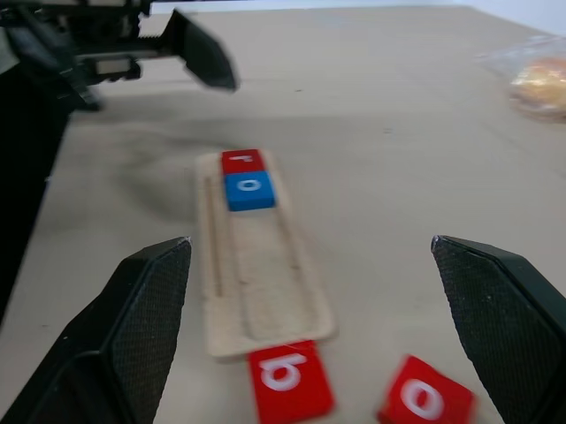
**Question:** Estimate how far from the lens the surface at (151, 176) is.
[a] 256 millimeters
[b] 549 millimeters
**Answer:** a

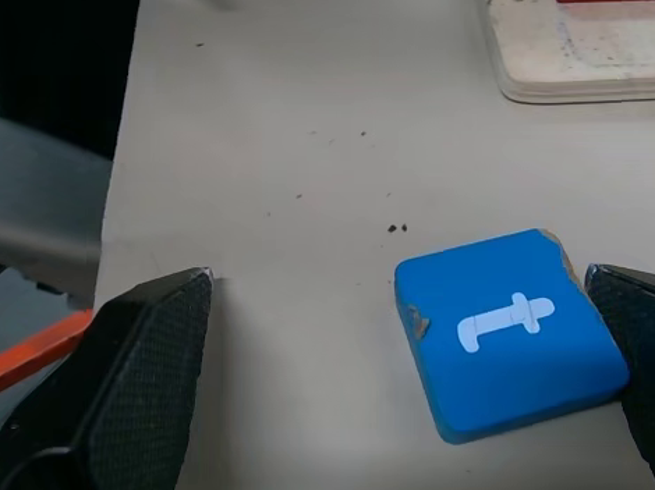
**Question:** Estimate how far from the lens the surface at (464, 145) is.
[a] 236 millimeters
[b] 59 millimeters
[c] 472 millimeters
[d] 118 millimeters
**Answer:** d

